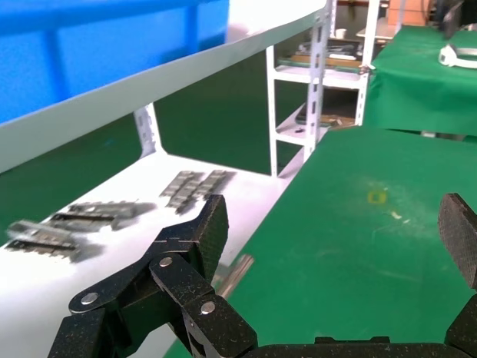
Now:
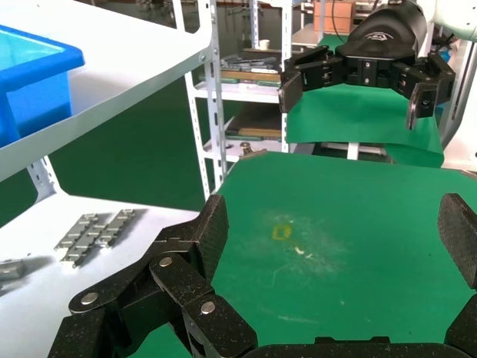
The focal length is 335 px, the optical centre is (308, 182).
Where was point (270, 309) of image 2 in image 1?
[372, 264]
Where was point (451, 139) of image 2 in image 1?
out of view
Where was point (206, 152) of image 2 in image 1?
[278, 134]
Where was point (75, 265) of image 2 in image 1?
[177, 212]
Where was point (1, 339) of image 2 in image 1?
[120, 264]
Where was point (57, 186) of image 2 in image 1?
[158, 145]
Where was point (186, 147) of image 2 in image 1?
[255, 132]
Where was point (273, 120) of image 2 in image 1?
[345, 109]
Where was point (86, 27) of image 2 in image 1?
out of view
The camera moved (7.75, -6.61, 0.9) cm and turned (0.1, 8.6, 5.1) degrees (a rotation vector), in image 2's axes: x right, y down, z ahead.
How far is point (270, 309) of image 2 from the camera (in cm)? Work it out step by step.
Match in image 1: (372, 264)
Lens distortion: small
Corrected for the turn = (372, 264) rotated by (-0.1, -8.6, -5.1) degrees = (328, 259)
Parallax in x = 328 - 270 = 58 px
Pixels from centre = 328 - 308 = 20 px
Depth = (focal length * move right - pixels from centre * move ahead) / parallax = (335 * 7.75 - 20 * 0.9) / 58 = (2596.25 - 18) / 58 = 2578.25 / 58 = 44.5 cm
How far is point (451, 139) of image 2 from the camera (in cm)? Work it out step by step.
Match in image 1: out of view, so can't triangulate
Depth ~ 177.0 cm
